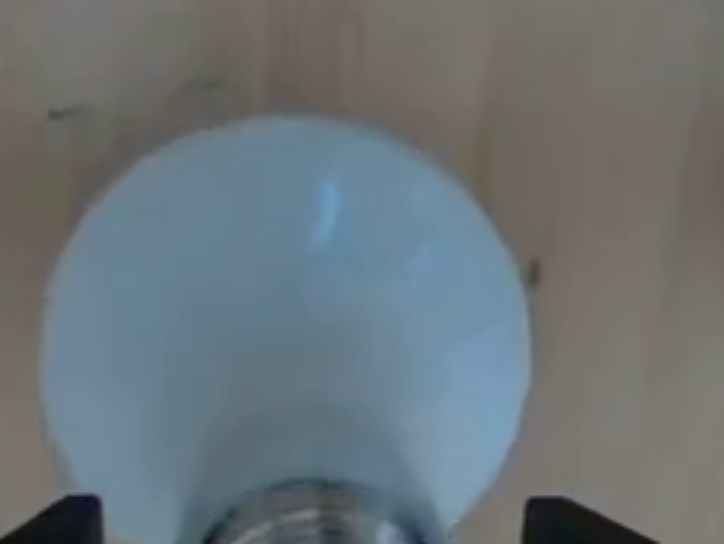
Point (184, 118) has a depth from the camera of 0.19 m.
The range from the camera to point (100, 518) is 0.10 m.
Of point (1, 76) and point (590, 536), the one farther from the camera is point (1, 76).
The vector from point (100, 518) to point (665, 256) has a length of 0.14 m.
The actual distance between point (184, 118) and point (1, 76) is close to 0.04 m.
The depth of point (665, 256) is 0.21 m.
Seen from the camera, point (575, 43) lies at a depth of 0.20 m.
The estimated distance from point (590, 536) to point (539, 253) is 0.12 m.
